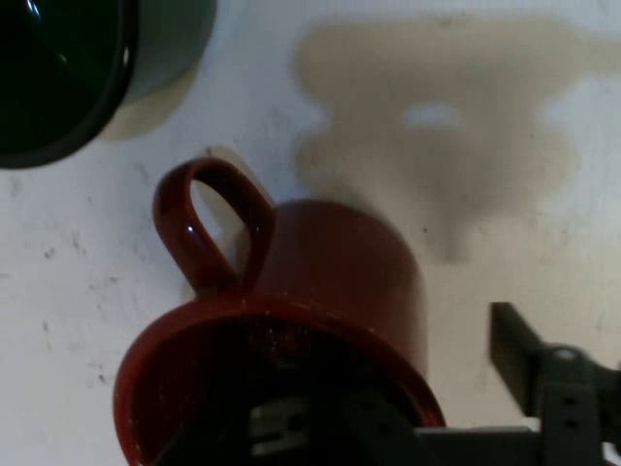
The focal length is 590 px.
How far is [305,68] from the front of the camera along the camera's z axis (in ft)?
0.740

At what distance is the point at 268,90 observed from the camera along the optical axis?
0.232 metres

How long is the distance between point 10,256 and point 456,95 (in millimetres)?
220

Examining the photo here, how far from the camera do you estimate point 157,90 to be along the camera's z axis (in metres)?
0.240

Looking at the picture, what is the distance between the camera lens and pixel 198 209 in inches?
10.25

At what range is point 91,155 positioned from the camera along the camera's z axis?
0.844 feet

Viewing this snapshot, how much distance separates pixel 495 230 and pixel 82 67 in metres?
0.178

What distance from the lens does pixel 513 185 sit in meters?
0.229

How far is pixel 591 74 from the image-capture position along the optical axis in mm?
209

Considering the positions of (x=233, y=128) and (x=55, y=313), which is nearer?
(x=233, y=128)

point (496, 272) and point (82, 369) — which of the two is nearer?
point (496, 272)

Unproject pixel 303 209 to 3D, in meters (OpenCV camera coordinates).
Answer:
(-0.003, -0.009, 0.230)

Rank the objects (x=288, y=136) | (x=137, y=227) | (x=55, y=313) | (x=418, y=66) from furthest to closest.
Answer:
1. (x=55, y=313)
2. (x=137, y=227)
3. (x=288, y=136)
4. (x=418, y=66)

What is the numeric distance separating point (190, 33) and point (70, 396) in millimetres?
209

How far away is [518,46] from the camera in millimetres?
210

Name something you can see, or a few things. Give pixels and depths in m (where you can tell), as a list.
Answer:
- dark green mug (67, 67): 0.238 m
- red mug (320, 290)

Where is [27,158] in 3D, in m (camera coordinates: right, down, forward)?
(-0.083, -0.022, 0.173)

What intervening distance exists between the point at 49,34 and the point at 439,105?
0.156 m
